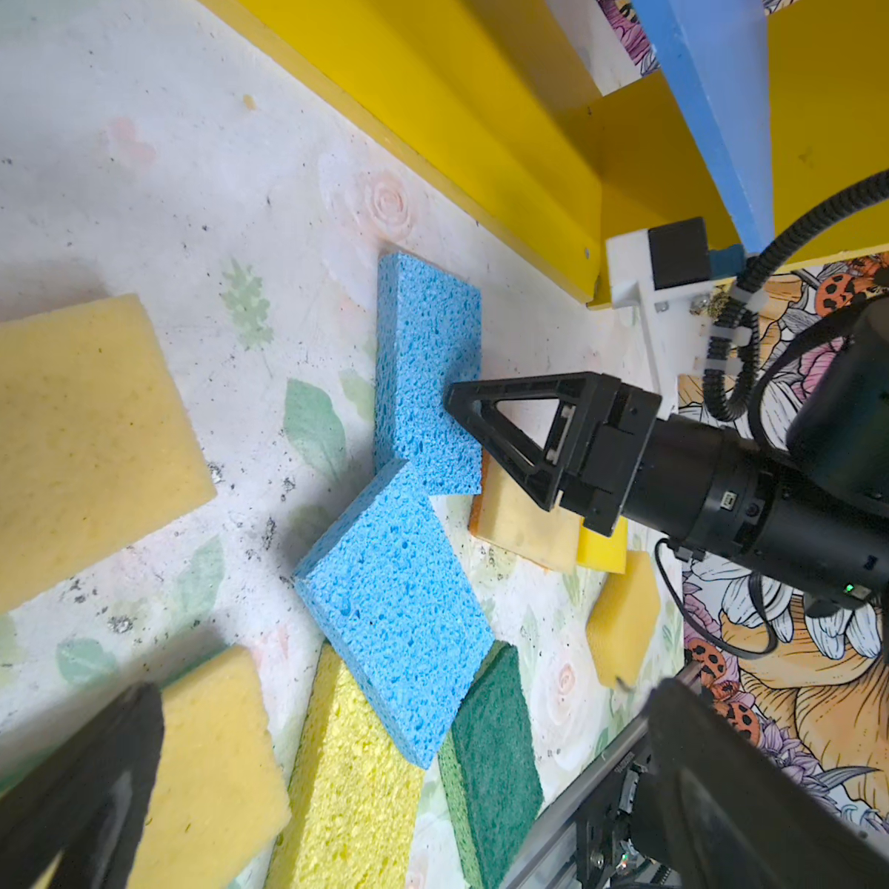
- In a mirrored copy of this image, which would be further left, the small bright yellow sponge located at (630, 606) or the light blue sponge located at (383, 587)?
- The small bright yellow sponge.
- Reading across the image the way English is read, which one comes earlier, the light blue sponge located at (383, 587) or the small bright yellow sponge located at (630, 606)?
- The light blue sponge.
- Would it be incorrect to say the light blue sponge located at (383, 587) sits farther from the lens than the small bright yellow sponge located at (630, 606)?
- Yes.
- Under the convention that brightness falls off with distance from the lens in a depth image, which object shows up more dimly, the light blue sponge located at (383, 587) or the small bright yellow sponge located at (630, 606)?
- The small bright yellow sponge.
